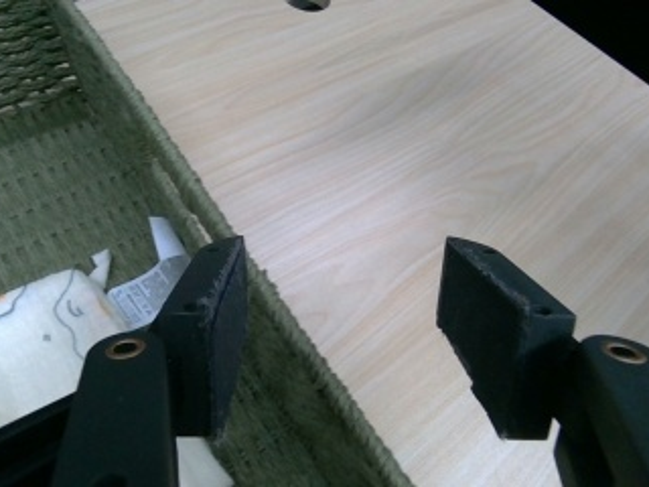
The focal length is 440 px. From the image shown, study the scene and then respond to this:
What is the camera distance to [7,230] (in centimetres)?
26.0

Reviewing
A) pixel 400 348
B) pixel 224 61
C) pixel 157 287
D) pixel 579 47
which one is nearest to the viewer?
pixel 157 287

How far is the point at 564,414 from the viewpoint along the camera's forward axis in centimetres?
7.2

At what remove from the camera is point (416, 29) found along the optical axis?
17.83 inches

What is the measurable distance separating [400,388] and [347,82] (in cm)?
26.5

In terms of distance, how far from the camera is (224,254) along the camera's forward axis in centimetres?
9.4

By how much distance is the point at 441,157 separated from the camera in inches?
14.49

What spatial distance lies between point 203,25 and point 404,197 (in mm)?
245

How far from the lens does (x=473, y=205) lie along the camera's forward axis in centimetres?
34.8

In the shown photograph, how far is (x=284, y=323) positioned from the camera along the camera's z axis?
0.483 ft

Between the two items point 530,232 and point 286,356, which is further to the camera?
point 530,232

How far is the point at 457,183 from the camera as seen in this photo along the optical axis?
0.36 metres

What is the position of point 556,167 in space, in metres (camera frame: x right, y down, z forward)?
(0.200, -0.066, 0.387)

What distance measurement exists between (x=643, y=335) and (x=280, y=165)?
0.29m

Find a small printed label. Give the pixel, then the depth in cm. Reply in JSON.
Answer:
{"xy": [142, 291], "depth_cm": 25.5}

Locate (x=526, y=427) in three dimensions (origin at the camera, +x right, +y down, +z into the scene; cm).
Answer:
(3.5, 3.2, 7.7)

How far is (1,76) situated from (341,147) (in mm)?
242

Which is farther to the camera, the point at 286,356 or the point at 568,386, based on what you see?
the point at 286,356
